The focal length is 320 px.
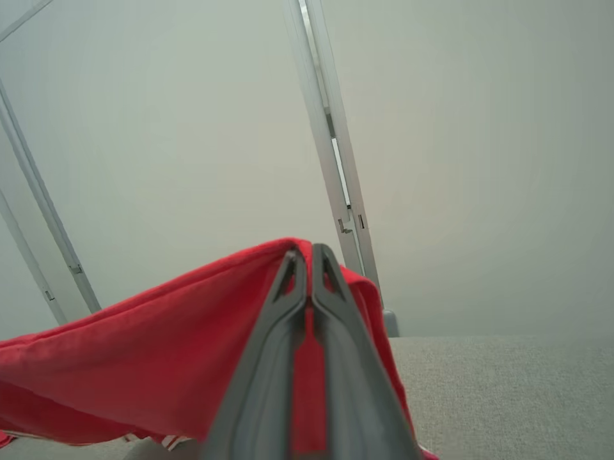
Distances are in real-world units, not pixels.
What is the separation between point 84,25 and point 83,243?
1.746 feet

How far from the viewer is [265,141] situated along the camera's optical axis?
0.613 m

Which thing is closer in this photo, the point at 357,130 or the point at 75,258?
the point at 357,130

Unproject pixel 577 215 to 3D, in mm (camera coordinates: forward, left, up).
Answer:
(529, -454, 24)

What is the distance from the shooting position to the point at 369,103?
0.556 metres

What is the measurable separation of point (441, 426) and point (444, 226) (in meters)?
0.366

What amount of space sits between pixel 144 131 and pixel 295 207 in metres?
0.372

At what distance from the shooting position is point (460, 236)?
1.951ft

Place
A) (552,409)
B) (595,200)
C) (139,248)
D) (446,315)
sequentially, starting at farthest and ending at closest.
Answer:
(139,248)
(446,315)
(595,200)
(552,409)

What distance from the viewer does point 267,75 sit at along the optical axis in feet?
1.866

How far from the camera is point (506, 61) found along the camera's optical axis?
48.4 cm

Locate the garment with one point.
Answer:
(146, 358)

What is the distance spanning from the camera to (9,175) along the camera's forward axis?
0.815m

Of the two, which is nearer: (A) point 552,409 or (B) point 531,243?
(A) point 552,409

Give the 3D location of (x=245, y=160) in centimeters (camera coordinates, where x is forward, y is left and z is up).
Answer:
(63.7, 12.5, 14.3)

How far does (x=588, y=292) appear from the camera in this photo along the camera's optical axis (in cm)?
56.5

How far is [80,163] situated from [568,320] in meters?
1.110

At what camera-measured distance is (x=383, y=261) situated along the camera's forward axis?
654mm
